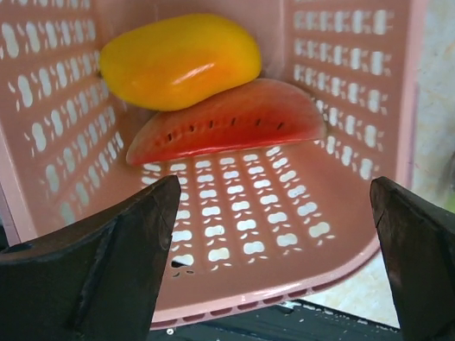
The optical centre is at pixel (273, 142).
(1) What is the position of the orange-yellow mango in inches, measured from the camera along the axes x forward, y left, z up?
Solution: (9.8, 2.7, 2.3)
(2) where's the red watermelon slice relative to the fingertips? xyz in inches, axes x forward, y left, z up
Solution: (4.3, 1.5, 1.4)
